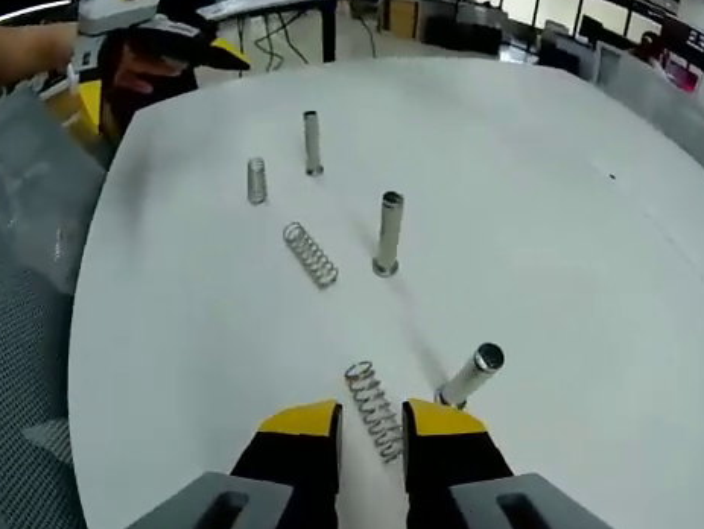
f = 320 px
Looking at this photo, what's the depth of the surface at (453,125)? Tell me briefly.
In this image, the depth of the surface at (453,125) is roughly 35.5 cm.
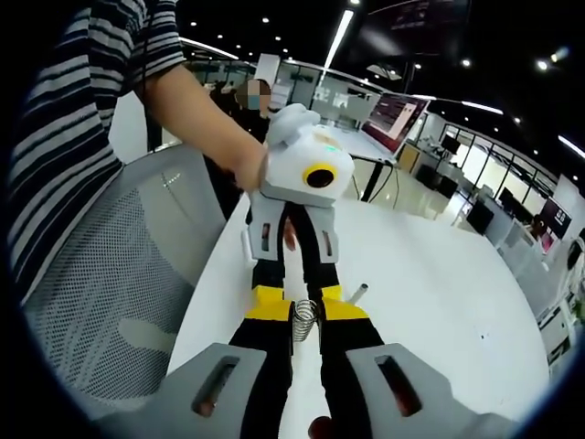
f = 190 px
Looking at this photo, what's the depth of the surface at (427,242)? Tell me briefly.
In this image, the depth of the surface at (427,242) is roughly 50.0 cm.
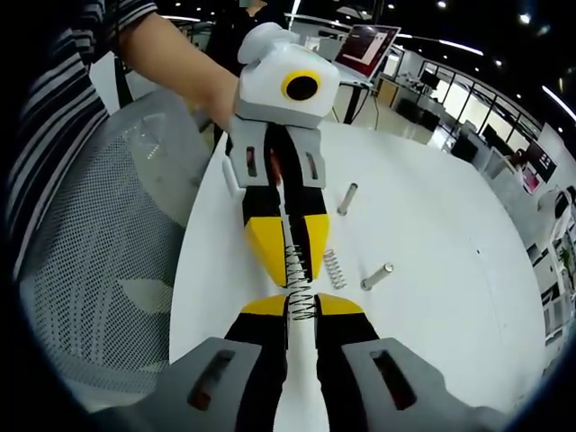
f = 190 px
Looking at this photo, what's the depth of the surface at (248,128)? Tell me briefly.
In this image, the depth of the surface at (248,128) is roughly 13.6 cm.
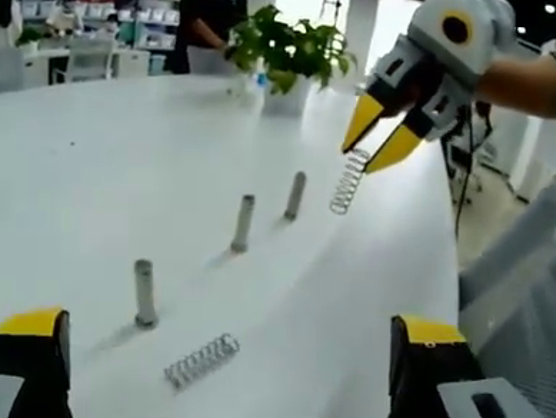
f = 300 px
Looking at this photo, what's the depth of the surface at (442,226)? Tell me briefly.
In this image, the depth of the surface at (442,226) is roughly 43.1 cm.
